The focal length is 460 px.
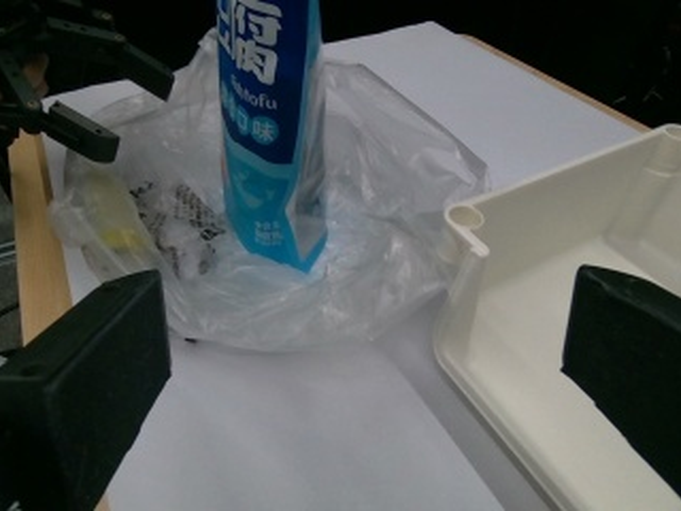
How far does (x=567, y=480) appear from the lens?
0.21 metres

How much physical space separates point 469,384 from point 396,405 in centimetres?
4.0

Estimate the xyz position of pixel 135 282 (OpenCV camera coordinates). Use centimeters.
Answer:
(-3.8, 0.5, 8.4)

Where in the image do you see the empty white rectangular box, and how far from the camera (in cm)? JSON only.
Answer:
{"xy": [473, 226], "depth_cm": 22.2}

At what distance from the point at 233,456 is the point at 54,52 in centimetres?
28.3

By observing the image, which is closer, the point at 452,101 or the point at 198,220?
the point at 198,220

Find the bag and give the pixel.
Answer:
(377, 213)

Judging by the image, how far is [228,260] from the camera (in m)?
0.29

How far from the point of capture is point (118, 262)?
255 mm

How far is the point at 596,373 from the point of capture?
0.09 m

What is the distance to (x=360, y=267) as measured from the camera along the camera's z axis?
0.21 metres

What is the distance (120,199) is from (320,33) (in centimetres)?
16.2

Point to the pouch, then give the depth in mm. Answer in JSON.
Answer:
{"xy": [269, 128], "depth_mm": 232}

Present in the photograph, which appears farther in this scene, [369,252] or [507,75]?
[507,75]

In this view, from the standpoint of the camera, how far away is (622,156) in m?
0.28

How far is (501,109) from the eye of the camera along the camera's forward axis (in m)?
0.48

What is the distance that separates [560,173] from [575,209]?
0.149ft

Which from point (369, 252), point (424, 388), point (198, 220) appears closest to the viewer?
point (369, 252)

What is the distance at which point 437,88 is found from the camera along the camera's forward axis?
502 millimetres

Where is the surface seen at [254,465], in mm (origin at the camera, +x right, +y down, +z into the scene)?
(-40, 98, 214)
